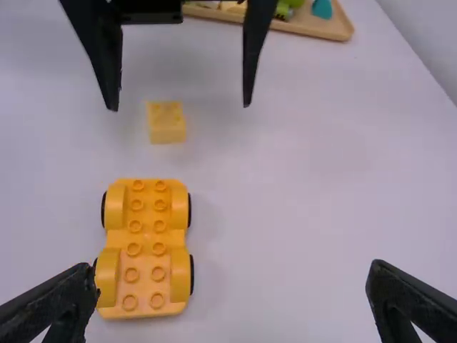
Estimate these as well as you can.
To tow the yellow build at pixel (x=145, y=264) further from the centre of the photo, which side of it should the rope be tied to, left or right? left
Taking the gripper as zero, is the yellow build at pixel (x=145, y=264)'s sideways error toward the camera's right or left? left
